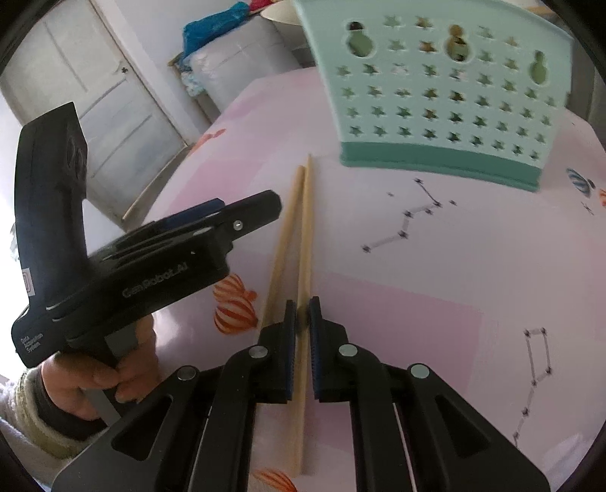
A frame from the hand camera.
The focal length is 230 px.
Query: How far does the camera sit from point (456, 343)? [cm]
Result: roughly 9.5 centimeters
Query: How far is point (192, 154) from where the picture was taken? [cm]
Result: roughly 30.0 centimeters
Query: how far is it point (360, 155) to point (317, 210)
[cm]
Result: roughly 5.9 centimeters
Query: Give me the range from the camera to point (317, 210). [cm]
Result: roughly 16.9 centimeters
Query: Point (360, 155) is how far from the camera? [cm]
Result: roughly 17.2 centimeters
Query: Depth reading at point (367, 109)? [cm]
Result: roughly 13.4 centimeters
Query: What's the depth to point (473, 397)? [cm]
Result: roughly 7.6 centimeters
